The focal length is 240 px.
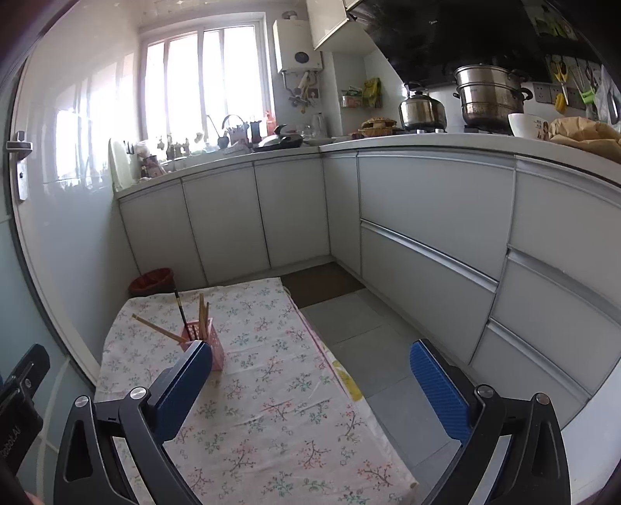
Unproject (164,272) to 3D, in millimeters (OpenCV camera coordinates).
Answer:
(-803, -1, 1125)

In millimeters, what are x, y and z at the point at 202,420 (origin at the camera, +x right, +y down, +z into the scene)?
(-212, 286, 363)

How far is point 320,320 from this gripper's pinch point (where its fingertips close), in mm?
1008

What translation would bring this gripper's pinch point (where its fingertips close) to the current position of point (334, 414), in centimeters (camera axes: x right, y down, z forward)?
(3.9, 21.3, 23.8)

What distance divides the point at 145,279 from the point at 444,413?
4.575 ft

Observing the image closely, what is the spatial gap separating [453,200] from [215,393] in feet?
2.55

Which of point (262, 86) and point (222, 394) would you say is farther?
point (262, 86)

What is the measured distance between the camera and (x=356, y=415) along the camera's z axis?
1.171 ft

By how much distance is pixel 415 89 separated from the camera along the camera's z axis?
2.643 feet

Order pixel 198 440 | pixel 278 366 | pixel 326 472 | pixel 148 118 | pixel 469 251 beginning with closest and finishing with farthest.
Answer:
pixel 326 472 < pixel 198 440 < pixel 278 366 < pixel 469 251 < pixel 148 118

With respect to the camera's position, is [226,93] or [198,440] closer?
[198,440]

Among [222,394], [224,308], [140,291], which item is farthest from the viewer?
[140,291]

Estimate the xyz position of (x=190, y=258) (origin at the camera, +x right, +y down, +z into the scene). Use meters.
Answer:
(-0.691, -0.083, 1.236)

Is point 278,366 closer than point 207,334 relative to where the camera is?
No

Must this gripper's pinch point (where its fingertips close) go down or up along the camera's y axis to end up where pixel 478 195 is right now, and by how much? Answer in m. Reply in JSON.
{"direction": "up", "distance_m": 0.238}

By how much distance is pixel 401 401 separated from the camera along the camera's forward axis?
2.218 ft

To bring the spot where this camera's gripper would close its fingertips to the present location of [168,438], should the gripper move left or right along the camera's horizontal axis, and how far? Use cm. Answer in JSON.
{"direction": "left", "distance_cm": 5.3}

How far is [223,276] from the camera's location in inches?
53.55

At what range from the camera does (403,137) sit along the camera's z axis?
0.64 meters

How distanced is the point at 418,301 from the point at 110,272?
52.64 inches

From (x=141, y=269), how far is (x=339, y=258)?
1.22 metres

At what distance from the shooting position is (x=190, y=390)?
0.08 m

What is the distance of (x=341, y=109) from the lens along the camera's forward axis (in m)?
1.41

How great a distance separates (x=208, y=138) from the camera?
1511mm

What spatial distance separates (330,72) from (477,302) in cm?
178.5

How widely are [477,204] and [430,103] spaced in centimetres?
63.2

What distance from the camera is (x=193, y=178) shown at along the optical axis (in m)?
1.07
